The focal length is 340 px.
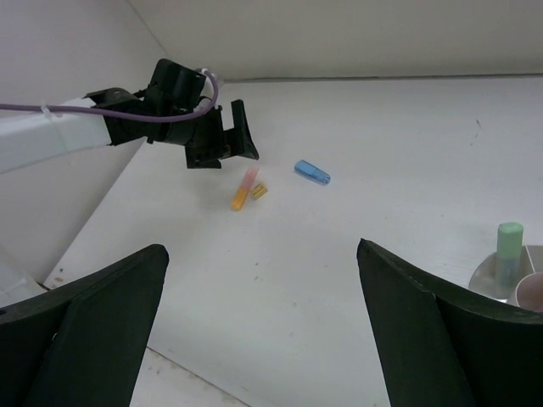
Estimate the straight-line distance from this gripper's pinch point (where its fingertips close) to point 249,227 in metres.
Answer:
0.515

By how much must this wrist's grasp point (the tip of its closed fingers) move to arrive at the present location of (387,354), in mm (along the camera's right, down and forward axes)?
(44, 31, -36)

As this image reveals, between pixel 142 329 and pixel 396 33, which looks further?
pixel 396 33

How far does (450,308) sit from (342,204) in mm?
547

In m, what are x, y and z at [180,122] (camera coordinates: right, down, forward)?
(-0.140, -0.126, 0.504)

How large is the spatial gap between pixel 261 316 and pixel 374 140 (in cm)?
40.1

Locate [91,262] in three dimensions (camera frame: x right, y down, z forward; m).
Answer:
(-0.424, 0.132, 0.777)

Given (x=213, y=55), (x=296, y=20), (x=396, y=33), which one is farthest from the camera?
(x=213, y=55)

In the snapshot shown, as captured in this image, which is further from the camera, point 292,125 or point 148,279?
point 292,125

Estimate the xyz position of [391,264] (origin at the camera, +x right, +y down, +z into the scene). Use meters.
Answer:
(0.039, 0.019, 0.110)

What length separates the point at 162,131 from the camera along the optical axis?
490 millimetres

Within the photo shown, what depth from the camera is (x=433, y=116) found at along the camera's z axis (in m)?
0.649

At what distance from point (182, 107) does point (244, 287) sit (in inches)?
12.52

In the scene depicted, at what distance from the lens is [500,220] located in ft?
1.643

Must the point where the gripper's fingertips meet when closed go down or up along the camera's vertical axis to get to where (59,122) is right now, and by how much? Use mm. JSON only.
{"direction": "up", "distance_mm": 119}

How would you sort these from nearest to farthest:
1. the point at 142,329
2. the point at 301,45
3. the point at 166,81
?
the point at 142,329, the point at 166,81, the point at 301,45

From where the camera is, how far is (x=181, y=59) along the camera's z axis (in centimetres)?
102.6

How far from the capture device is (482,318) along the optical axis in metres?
0.065

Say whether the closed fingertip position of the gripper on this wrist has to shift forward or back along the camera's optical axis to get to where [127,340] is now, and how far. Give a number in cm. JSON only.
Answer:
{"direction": "back", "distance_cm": 3.9}

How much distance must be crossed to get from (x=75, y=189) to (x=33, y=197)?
0.100 m

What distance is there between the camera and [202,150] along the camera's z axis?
0.591 meters

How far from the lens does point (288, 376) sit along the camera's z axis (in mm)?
490

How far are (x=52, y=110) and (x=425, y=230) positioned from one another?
549 mm

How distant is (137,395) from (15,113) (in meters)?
0.638

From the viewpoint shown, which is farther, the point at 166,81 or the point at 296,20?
the point at 296,20

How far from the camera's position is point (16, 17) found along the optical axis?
0.709 meters

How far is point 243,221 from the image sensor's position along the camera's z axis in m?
0.677
